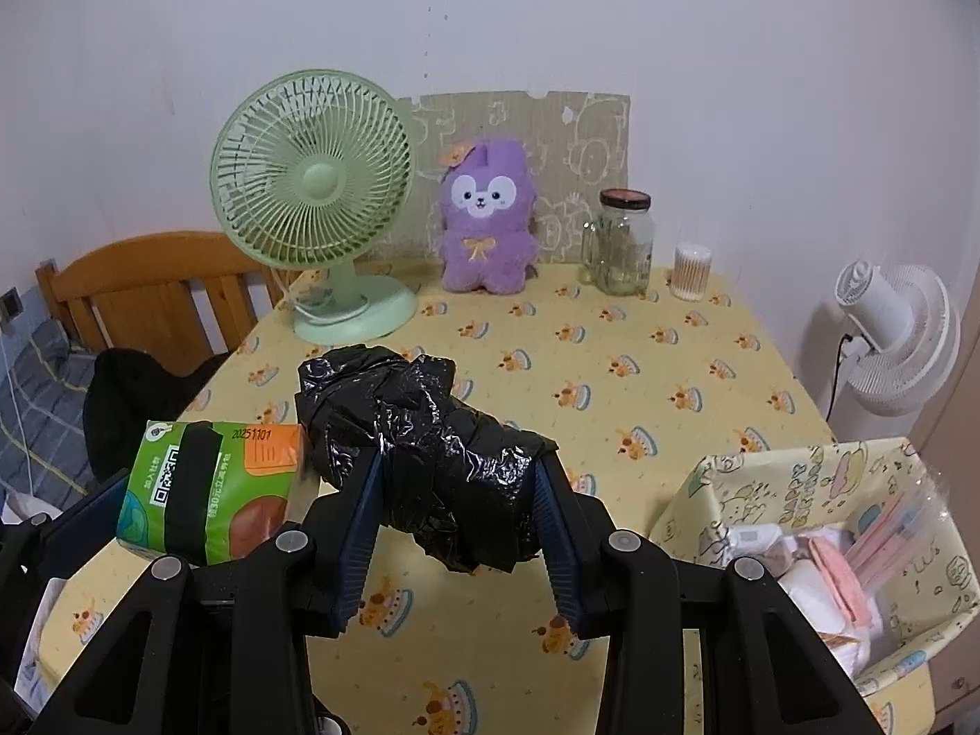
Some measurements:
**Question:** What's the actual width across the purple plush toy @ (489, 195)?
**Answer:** 0.117 m

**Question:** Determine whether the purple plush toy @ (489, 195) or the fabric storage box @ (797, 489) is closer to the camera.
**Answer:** the fabric storage box

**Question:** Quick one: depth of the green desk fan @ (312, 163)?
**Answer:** 0.357 m

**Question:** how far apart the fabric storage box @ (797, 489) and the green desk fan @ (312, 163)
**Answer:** 0.464 m

